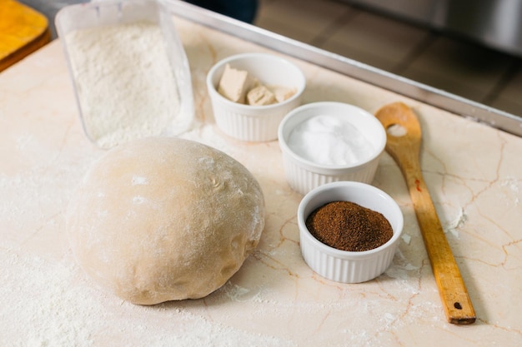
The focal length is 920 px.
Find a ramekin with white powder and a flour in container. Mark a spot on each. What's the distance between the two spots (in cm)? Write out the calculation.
Ramekin with white powder: pixel (329, 145), depth ≈ 78.5 cm
Flour in container: pixel (122, 81), depth ≈ 86.8 cm
Gap in the image plane ≈ 20.0 cm
Depth gap = 86.8 - 78.5 = 8.3 cm
Straight-line distance = √(gap in the image plane² + depth gap²) = √(20.0² + 8.3²) = 21.7 cm
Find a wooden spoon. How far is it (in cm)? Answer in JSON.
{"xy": [425, 210], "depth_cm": 77.0}
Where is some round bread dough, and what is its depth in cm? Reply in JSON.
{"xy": [164, 219], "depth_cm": 69.8}
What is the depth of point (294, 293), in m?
0.723
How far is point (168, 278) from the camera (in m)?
0.690
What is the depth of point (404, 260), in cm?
74.3
